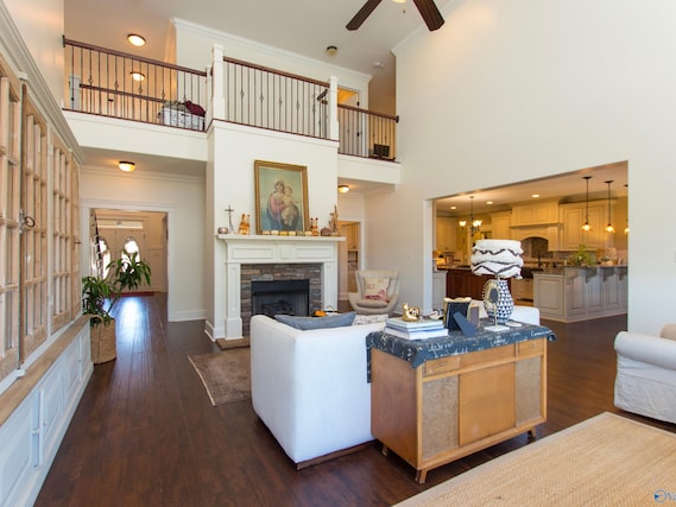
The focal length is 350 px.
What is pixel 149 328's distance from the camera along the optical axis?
5747 millimetres

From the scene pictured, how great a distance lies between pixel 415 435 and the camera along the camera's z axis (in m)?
1.88

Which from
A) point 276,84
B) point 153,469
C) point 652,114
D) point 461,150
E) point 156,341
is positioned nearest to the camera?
point 153,469

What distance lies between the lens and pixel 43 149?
2354 mm

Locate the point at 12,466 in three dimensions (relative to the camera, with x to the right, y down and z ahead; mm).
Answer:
(-1447, 944, 1494)

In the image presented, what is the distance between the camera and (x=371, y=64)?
7843 millimetres

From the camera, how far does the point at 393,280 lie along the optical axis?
252 inches

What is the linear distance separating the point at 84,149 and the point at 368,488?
209 inches

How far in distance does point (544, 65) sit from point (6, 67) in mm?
5483

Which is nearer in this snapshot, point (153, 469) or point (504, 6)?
point (153, 469)

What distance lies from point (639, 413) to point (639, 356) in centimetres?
44

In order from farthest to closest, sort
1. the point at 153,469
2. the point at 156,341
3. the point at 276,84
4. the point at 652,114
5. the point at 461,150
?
the point at 276,84 > the point at 461,150 > the point at 156,341 > the point at 652,114 > the point at 153,469

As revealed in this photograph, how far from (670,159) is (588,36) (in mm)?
1760

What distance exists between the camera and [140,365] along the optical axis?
3.84 metres

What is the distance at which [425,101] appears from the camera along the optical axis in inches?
257

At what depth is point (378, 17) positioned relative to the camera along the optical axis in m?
6.29

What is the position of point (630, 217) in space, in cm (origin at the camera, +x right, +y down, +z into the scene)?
(314, -39, 395)

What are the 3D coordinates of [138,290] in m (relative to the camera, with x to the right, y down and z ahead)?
(-6.34, 1.16, 10.85)

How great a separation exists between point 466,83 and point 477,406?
207 inches

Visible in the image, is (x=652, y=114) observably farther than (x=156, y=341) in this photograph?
No

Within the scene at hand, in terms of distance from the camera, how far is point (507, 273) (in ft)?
7.70

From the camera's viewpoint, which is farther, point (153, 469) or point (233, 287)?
point (233, 287)

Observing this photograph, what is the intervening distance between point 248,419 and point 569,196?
9675mm
